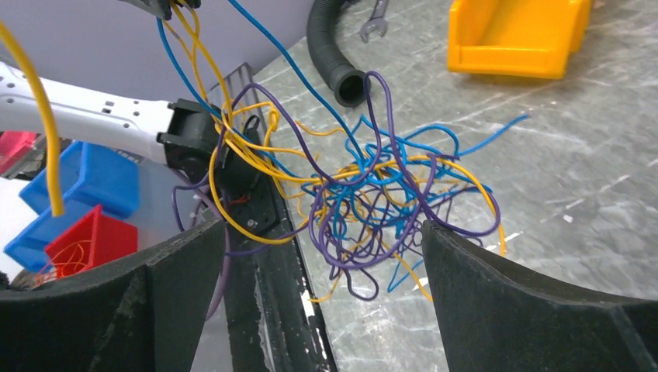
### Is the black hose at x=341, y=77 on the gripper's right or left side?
right

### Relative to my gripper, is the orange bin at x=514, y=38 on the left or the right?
right

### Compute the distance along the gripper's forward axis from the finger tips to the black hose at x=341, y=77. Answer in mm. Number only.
315

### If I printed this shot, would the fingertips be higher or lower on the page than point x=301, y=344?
higher

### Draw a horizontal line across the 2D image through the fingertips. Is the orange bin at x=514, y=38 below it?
no

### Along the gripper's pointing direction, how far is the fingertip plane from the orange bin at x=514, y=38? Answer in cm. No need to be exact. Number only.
31

